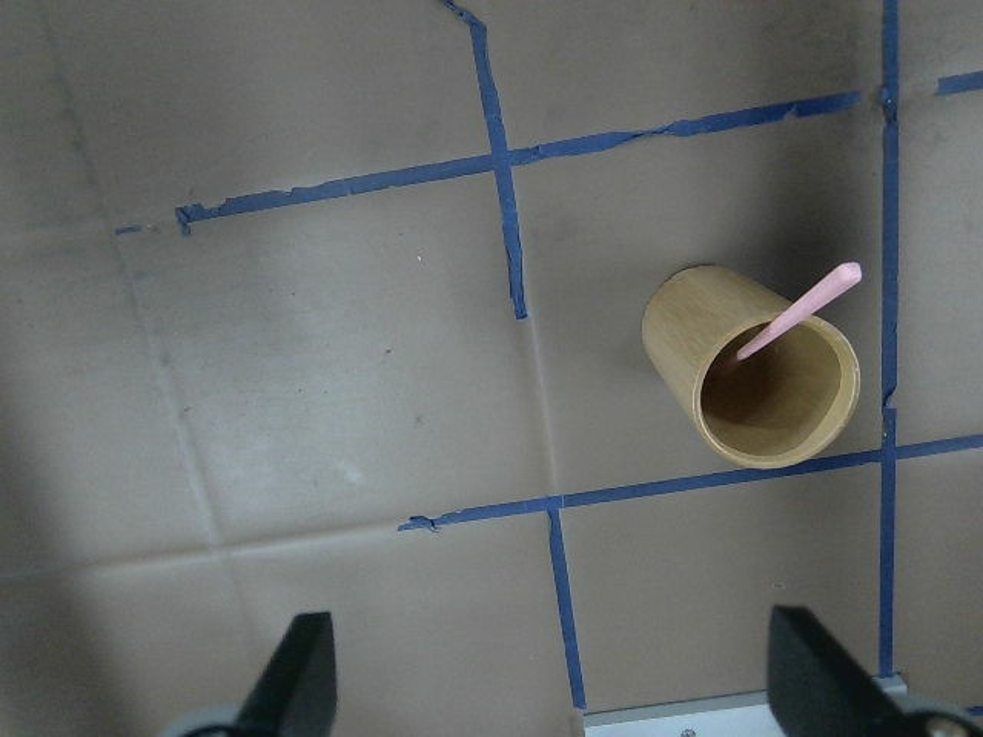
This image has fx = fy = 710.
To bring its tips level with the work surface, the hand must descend 32.0 centimetres.
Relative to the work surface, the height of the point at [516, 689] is 0.0 centimetres.
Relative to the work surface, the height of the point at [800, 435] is 11.6 centimetres.
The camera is 45.4 centimetres above the work surface.
